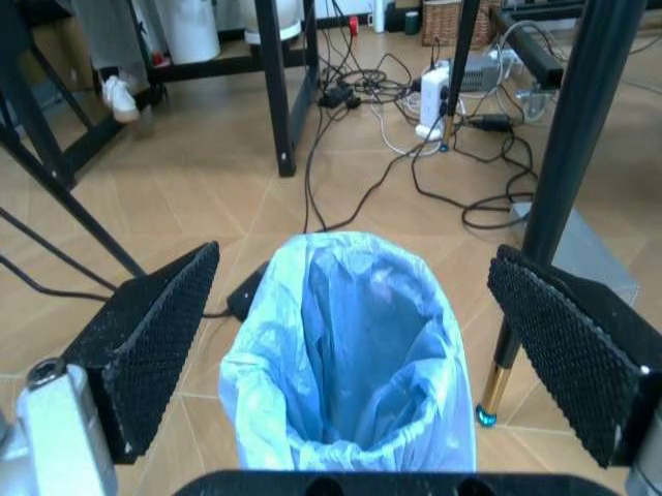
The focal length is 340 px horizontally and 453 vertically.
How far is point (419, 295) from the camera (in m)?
0.401
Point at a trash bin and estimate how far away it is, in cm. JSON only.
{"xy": [343, 369], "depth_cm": 47.4}
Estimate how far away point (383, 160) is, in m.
1.125
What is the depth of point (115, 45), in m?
1.373
